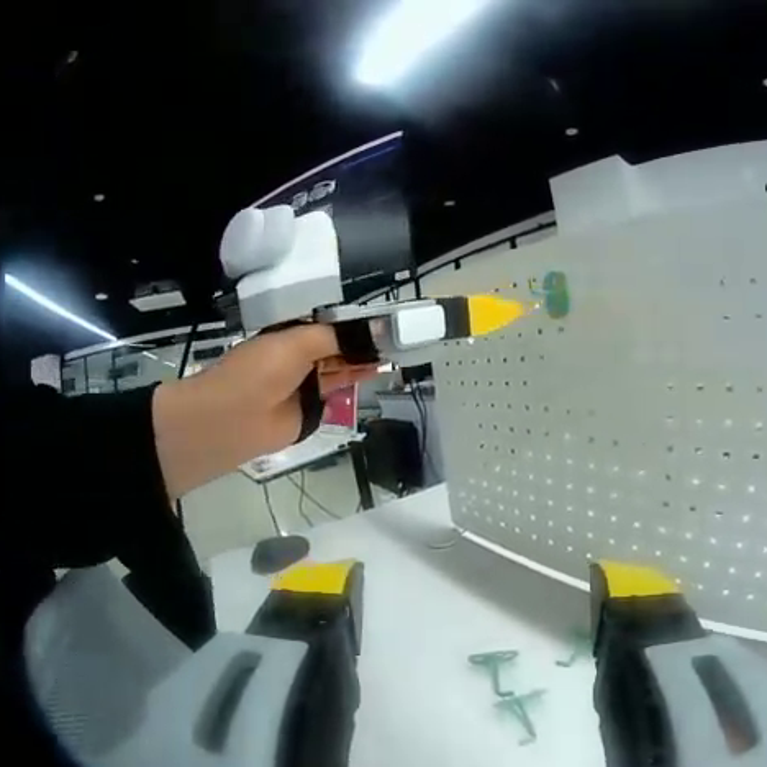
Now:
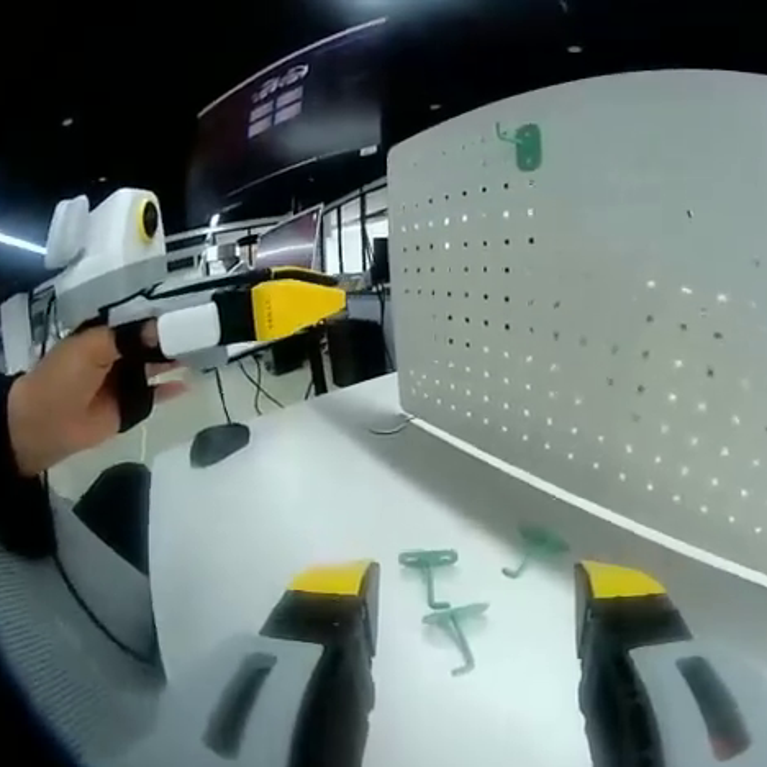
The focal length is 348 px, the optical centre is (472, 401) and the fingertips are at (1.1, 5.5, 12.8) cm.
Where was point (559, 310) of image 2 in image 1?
[594, 417]
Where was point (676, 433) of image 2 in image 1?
[702, 511]
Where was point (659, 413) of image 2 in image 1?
[687, 497]
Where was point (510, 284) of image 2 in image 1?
[548, 396]
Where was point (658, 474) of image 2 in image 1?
[689, 547]
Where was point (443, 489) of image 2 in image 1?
[499, 593]
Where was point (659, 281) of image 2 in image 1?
[680, 385]
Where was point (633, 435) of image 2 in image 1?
[664, 517]
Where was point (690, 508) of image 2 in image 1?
[718, 571]
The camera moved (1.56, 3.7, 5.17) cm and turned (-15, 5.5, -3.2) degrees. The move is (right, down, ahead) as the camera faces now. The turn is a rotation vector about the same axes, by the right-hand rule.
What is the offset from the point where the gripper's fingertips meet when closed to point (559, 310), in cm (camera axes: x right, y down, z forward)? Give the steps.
Same point in image 1: (594, 417)
Lens distortion: too large to triangulate
Depth ≈ 26.4 cm
Right of the camera ≈ 7.0 cm
Down from the camera ≈ -7.3 cm
Offset = (right, down, depth) - fingertips = (7.0, -7.3, 26.4) - (1.1, 5.5, 12.8) = (5.9, -12.8, 13.6) cm
Would the fingertips close on that exact spot? no
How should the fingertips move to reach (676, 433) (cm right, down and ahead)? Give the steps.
Same point in image 1: (702, 511)
Lens distortion: too large to triangulate
Depth ≈ 22.2 cm
Right of the camera ≈ 14.9 cm
Down from the camera ≈ 2.3 cm
Offset = (right, down, depth) - fingertips = (14.9, 2.3, 22.2) - (1.1, 5.5, 12.8) = (13.8, -3.2, 9.4) cm
Would the fingertips close on that exact spot? no
